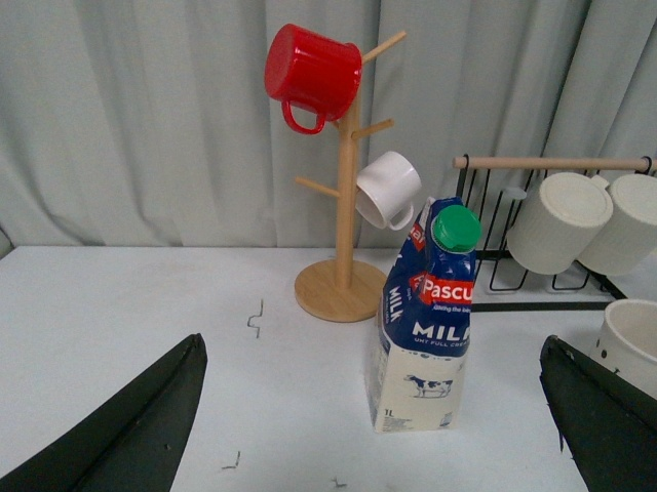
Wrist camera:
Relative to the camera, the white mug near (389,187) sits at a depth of 46 centimetres.
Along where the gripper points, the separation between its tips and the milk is 14 centimetres.
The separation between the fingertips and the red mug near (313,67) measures 31 centimetres.
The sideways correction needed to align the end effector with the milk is 6 centimetres right.
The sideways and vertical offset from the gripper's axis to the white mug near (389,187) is 6 centimetres right and 10 centimetres down.
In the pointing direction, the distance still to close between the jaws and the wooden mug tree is 35 centimetres.
